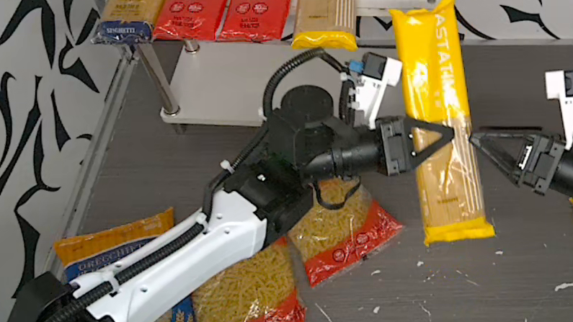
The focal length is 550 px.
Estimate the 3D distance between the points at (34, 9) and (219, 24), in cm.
42.7
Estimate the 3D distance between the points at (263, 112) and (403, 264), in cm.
46.3
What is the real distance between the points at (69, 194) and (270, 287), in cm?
48.1
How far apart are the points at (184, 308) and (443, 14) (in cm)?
59.0
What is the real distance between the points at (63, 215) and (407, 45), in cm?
77.0
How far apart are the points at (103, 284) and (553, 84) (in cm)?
49.9
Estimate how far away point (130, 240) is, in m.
0.89
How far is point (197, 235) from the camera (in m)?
0.51
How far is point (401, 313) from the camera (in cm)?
86.5
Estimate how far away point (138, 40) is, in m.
0.74
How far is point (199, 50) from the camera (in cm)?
114.2
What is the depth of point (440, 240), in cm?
68.2
